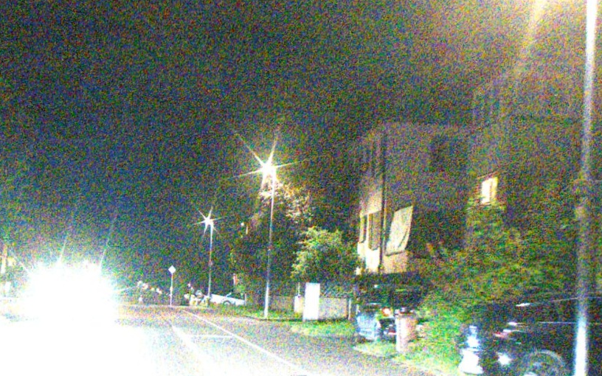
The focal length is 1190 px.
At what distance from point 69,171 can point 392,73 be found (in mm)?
32301

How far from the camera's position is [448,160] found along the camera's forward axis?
4854cm

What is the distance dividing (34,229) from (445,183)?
19887 millimetres

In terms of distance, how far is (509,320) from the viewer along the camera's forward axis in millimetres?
17049

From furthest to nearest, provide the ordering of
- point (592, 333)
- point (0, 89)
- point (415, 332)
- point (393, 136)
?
point (393, 136)
point (0, 89)
point (415, 332)
point (592, 333)

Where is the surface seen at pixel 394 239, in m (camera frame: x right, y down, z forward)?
(3.58, 1.94, 46.70)

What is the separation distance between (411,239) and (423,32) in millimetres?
11602

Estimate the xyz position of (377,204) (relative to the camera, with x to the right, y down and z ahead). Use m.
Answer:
(3.12, 0.67, 49.92)

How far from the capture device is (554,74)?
33.5 m

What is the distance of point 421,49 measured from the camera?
52.9 meters

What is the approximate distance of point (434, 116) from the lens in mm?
47976

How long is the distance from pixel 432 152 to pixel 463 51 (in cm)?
621

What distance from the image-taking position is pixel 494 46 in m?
53.3

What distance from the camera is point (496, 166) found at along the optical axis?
112 ft

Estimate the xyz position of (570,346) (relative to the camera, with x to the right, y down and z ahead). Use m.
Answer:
(3.68, 2.09, 16.73)

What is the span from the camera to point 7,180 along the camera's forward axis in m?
35.9

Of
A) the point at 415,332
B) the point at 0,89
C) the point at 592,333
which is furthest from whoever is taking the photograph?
the point at 0,89

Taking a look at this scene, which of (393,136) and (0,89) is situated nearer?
(0,89)

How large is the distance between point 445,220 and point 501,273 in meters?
26.1

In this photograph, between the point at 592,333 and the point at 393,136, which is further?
the point at 393,136

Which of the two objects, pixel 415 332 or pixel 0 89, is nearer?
pixel 415 332

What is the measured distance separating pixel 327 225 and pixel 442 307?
3071cm

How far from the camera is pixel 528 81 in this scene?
1461 inches
